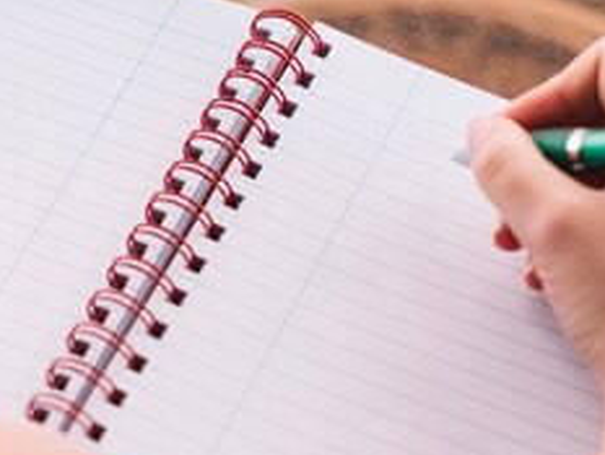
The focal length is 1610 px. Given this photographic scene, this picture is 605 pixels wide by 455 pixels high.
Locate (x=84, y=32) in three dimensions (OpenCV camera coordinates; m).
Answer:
(-0.10, -0.09, 0.72)

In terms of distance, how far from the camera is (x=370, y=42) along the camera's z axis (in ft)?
2.42

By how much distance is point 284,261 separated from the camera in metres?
0.66

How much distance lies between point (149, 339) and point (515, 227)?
0.15 m

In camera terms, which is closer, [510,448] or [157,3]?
[510,448]

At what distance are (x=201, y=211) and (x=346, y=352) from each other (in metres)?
0.09

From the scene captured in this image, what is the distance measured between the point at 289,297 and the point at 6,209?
0.41 feet

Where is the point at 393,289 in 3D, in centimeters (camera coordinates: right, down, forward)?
(4, 3, 66)

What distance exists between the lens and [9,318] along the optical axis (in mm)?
639

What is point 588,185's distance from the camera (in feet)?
2.17

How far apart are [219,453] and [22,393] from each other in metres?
0.08

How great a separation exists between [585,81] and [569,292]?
0.33 feet

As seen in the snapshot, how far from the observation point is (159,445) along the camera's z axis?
0.61m

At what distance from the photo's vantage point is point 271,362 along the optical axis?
2.08 ft

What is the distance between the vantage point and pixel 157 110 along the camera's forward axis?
0.70 metres

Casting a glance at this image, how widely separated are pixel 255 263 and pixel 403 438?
97mm

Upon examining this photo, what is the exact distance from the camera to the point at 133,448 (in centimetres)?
61

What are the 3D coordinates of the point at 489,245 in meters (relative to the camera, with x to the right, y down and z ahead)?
(0.08, 0.01, 0.68)

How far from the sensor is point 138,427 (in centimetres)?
62
